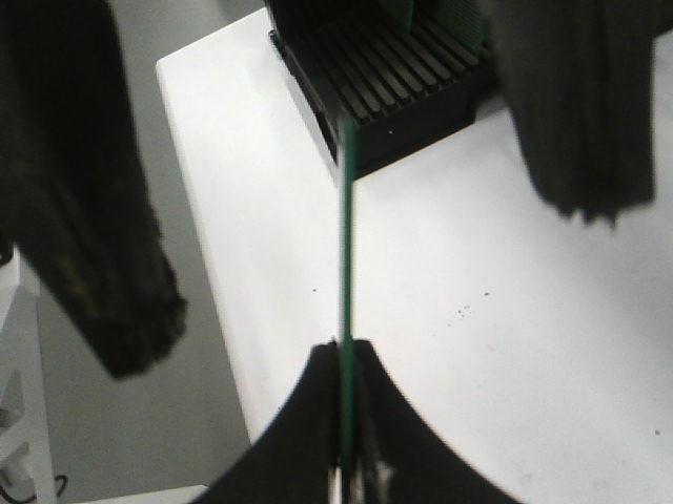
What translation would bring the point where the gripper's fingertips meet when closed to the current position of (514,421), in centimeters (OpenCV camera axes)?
(7.8, 4.9, 11.6)

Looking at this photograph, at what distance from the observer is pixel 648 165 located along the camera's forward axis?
0.103 m

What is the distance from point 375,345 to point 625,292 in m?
0.124

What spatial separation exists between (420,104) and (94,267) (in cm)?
26.4

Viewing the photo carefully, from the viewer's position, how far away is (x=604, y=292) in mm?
255

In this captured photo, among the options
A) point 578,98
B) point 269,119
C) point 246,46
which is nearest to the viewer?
point 578,98

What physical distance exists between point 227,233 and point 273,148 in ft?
0.258

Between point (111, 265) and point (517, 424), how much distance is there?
0.649 feet

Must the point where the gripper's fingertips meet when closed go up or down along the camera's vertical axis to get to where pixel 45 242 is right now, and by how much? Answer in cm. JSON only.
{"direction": "up", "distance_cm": 3.2}

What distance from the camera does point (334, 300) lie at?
0.295 m

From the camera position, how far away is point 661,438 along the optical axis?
213 millimetres

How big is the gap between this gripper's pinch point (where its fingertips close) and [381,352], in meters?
0.157

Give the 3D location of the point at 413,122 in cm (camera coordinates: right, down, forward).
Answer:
(5.1, -7.5, 33.0)

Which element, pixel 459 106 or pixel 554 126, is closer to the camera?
pixel 554 126

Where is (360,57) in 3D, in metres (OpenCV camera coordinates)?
(0.019, -0.131, 0.373)

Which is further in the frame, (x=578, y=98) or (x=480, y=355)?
(x=480, y=355)

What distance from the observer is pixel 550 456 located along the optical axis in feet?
0.726

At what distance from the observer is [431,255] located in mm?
294

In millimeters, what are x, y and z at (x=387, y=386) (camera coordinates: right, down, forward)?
(9, 26, 91)

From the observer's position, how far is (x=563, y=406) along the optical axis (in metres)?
0.231

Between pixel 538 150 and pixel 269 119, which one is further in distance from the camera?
pixel 269 119

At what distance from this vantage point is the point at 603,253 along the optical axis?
0.875 ft

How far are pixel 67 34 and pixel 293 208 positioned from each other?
0.878 feet

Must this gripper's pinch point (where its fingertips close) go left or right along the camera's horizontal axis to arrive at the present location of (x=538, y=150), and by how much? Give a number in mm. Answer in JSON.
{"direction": "right", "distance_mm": 39}

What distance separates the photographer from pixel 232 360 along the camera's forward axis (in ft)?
0.955

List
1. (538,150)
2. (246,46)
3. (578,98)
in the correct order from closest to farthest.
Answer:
(578,98) → (538,150) → (246,46)

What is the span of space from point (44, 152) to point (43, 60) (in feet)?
0.048
